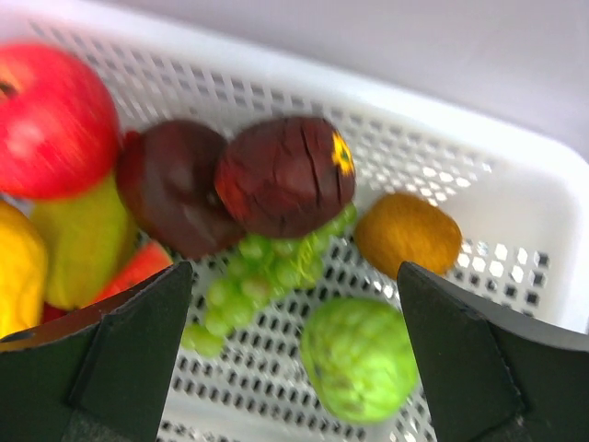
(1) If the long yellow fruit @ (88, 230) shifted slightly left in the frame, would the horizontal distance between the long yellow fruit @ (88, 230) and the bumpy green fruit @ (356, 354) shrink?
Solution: No
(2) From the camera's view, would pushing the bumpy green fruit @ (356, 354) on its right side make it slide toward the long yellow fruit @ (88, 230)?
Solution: Yes
